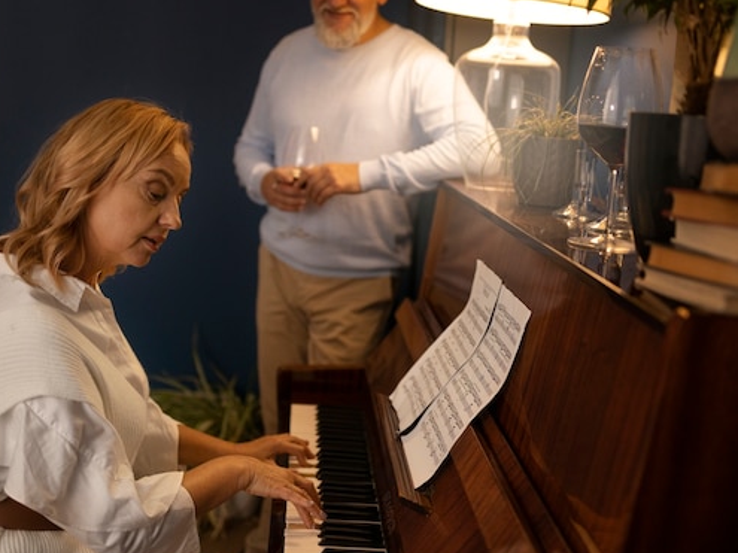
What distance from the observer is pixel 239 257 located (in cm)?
384

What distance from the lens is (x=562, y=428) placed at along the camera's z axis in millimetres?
1217

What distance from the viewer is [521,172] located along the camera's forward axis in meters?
2.00

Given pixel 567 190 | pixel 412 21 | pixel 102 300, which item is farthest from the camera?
pixel 412 21

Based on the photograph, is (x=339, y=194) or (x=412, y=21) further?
(x=412, y=21)

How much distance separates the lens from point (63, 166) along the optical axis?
1.59 meters

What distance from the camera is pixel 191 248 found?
12.6 feet

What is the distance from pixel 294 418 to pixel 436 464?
722 mm

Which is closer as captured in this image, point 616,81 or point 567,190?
point 616,81

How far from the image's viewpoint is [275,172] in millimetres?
2817

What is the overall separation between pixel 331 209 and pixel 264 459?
3.83 ft

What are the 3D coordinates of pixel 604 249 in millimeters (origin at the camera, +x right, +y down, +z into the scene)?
(350, -40, 1471)

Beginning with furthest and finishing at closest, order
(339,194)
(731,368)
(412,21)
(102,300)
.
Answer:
1. (412,21)
2. (339,194)
3. (102,300)
4. (731,368)

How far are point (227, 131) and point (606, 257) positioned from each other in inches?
101

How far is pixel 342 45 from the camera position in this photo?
2973mm

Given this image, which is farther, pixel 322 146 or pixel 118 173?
pixel 322 146

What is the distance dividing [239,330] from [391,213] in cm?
115

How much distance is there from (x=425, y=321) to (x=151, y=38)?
6.88ft

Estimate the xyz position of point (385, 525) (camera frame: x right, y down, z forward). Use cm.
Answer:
(3, 40, 161)

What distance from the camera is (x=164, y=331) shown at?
154 inches

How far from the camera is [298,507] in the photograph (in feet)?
5.13

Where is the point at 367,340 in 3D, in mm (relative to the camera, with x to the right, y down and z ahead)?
(-4, 193, 2985)

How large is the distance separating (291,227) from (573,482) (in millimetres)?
1922
